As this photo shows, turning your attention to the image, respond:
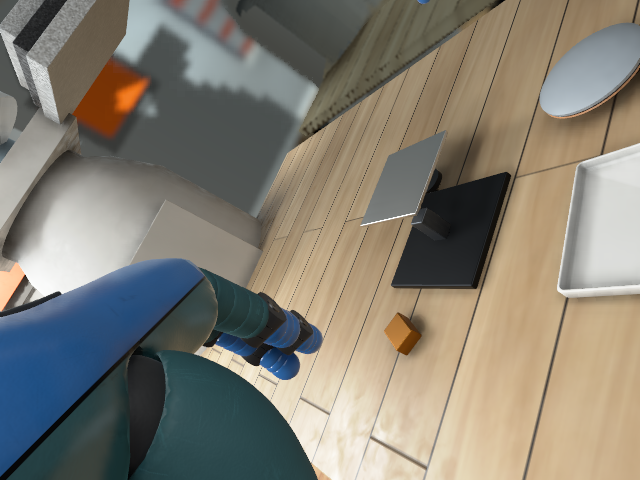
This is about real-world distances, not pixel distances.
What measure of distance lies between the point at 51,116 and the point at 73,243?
0.322 metres

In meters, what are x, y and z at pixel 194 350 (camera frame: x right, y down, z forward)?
(-0.032, 0.028, 0.112)

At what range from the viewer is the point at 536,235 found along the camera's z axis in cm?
44.8

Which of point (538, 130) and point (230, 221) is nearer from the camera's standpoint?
point (538, 130)

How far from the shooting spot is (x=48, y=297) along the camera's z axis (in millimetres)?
92

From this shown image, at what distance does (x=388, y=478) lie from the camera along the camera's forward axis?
18.00 inches

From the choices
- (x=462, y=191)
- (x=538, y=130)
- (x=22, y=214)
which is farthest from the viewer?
(x=22, y=214)

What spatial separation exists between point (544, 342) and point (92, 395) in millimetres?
398

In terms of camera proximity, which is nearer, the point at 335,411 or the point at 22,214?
the point at 335,411

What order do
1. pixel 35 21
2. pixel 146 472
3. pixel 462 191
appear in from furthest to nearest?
1. pixel 35 21
2. pixel 462 191
3. pixel 146 472

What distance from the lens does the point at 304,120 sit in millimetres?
1468

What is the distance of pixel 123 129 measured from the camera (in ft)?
7.326

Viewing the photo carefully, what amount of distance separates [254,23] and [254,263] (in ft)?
2.089

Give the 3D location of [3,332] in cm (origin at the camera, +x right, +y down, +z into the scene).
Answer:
(-4.7, 1.4, 6.5)

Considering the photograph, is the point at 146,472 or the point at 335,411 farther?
the point at 335,411

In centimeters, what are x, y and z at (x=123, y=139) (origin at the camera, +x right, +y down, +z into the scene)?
(-106.4, -54.4, 237.5)

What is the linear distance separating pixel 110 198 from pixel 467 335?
3.321ft

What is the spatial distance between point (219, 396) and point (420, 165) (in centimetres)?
55.0

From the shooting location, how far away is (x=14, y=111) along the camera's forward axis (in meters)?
1.155

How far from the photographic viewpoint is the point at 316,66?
46.87 inches

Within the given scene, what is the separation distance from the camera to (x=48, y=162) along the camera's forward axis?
113.1cm

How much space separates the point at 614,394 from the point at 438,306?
219mm

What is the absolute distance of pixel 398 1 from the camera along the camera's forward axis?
2.958 feet
